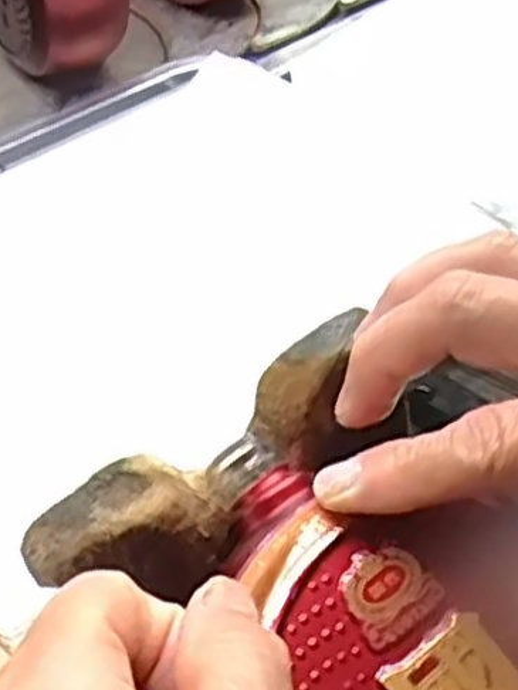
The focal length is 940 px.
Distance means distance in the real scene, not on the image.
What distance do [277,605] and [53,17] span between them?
1.355ft

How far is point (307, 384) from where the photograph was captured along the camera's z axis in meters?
0.269

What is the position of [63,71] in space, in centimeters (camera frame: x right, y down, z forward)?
(-11.7, -16.3, 57.2)

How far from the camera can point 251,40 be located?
0.622m

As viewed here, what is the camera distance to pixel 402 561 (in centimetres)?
23.2

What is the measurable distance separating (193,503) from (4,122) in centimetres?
37.4

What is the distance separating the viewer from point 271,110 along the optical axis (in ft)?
1.794

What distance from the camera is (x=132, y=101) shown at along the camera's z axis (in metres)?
0.524

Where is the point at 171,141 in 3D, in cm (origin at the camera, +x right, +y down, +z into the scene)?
(-4.9, -11.5, 53.9)

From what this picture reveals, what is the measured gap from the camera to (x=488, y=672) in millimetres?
223

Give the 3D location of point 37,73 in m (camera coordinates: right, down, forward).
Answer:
(-0.134, -0.165, 0.582)

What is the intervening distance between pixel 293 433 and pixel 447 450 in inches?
2.49

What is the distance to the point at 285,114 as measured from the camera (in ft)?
1.832

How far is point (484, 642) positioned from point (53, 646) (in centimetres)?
10.8

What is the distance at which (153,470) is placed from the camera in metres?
0.254

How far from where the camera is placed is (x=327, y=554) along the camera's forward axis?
0.757 feet
